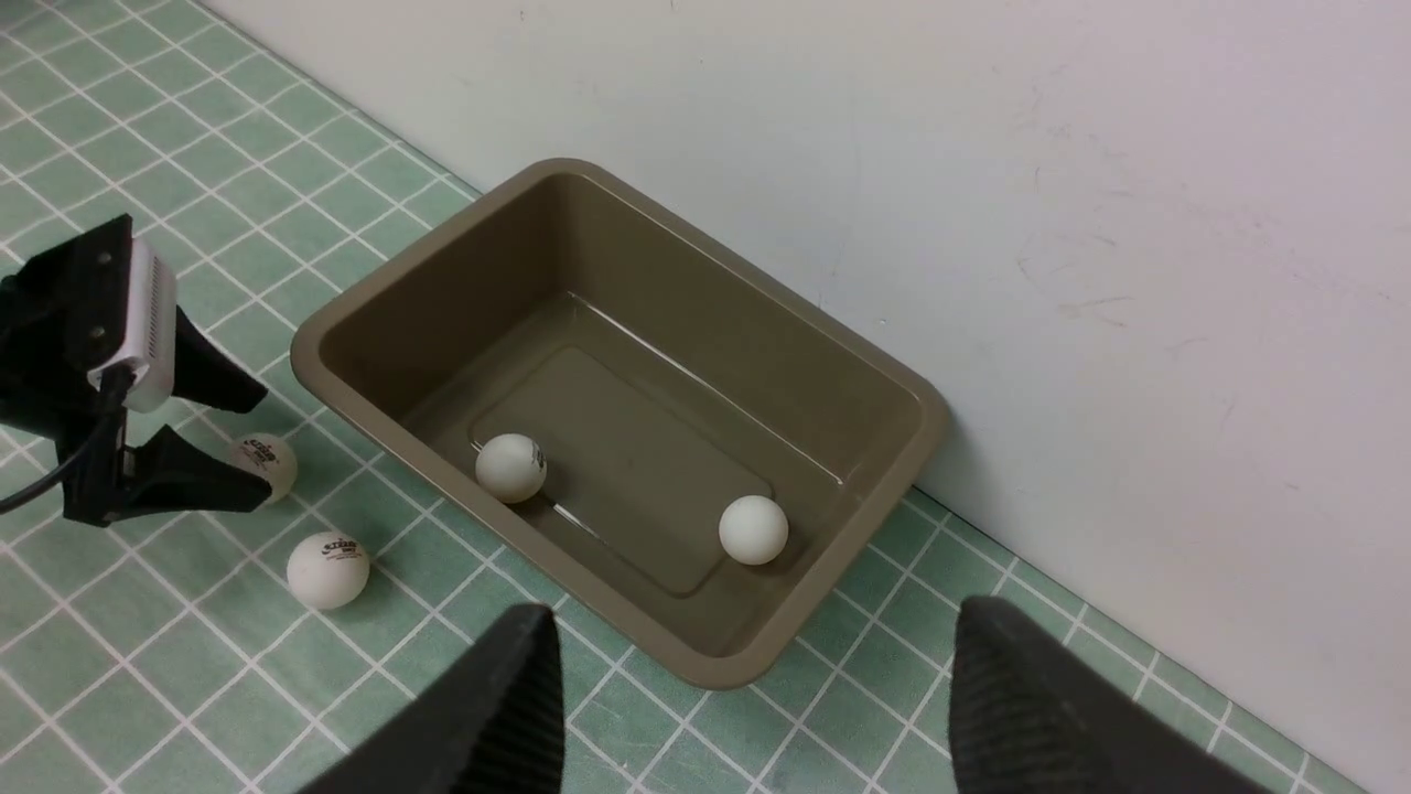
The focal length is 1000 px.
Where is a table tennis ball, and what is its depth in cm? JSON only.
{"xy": [752, 519], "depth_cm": 56.6}
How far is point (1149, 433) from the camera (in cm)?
50.5
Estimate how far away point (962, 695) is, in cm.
11.3
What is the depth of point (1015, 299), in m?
0.501
